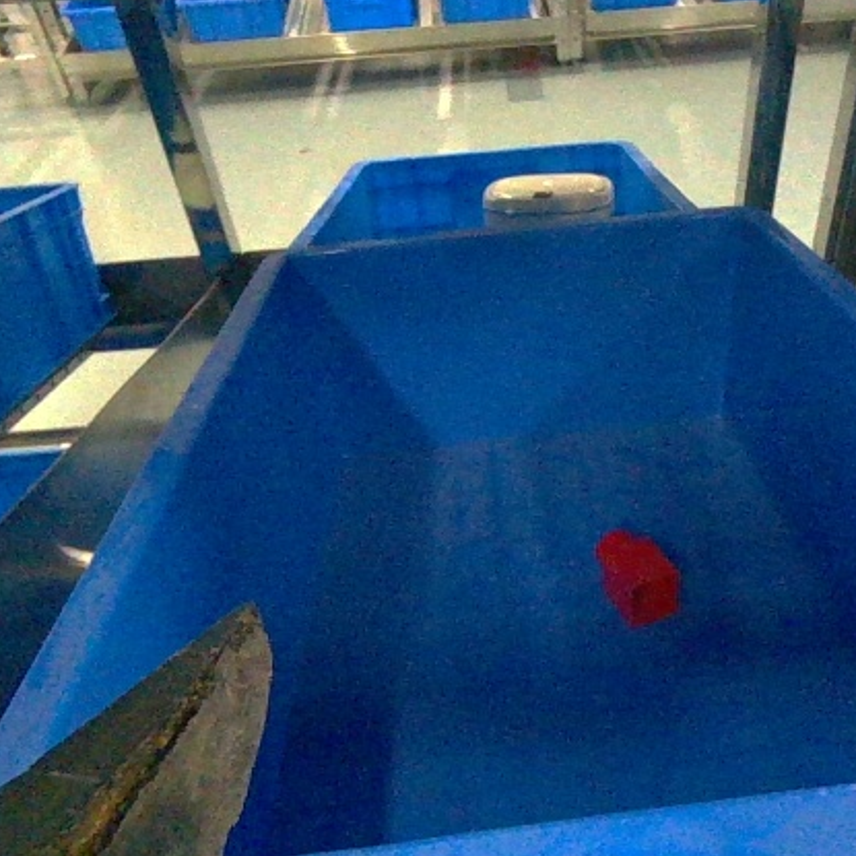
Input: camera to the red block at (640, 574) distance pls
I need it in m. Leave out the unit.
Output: 0.478
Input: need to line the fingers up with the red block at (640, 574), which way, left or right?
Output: right
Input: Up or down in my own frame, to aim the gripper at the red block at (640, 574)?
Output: down
